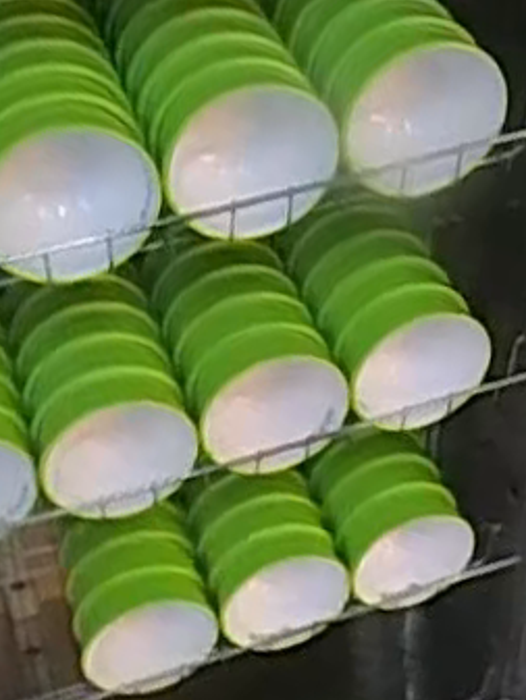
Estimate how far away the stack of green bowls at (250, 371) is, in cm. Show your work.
Endpoints: (206, 239), (286, 469)
True size: about 18.2 cm
Size in the image = sqrt((286 - 206)^2 + (469 - 239)^2) = 244 px
Focal length: about 1270 px
Depth = focal length * true size / size in the image = 1270 * 18.2 / 244 = 94.7 cm
